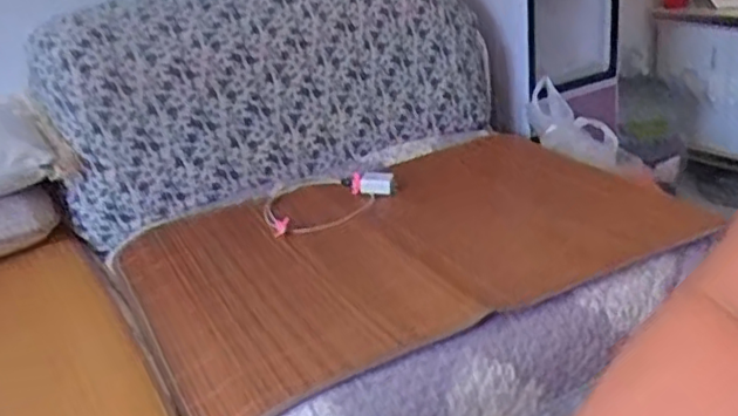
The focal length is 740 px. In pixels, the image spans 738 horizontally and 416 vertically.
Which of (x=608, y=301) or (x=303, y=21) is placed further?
(x=303, y=21)

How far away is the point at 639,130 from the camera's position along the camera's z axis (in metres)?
2.208

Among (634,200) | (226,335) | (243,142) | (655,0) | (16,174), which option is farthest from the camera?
(655,0)

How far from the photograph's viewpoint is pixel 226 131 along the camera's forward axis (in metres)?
1.419

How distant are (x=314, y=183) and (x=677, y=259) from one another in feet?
2.215

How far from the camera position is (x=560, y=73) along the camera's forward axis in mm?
1801

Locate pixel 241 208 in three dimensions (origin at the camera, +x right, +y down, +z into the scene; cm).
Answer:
(-23.8, 0.0, 138.2)

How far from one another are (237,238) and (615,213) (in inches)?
33.80

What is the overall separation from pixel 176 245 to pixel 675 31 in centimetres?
169.9

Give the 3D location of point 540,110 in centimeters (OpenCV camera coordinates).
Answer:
(40.1, -22.7, 173.3)

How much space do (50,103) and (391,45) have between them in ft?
2.289

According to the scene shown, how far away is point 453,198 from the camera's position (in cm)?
143.1

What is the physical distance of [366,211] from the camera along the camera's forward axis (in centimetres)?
132.6

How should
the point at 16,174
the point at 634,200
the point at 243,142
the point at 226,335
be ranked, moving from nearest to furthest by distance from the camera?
1. the point at 226,335
2. the point at 16,174
3. the point at 243,142
4. the point at 634,200

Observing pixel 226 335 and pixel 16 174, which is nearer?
pixel 226 335

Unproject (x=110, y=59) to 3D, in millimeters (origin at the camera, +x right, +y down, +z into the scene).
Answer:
(-468, -269, 1333)

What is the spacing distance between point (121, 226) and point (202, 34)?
404 millimetres

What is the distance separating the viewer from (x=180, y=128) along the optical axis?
1.376 m

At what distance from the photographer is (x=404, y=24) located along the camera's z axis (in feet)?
5.287

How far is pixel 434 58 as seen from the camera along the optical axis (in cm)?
161.4

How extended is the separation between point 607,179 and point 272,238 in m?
0.804

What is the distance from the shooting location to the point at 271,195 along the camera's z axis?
1.427 m

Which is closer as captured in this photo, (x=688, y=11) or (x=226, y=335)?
(x=226, y=335)
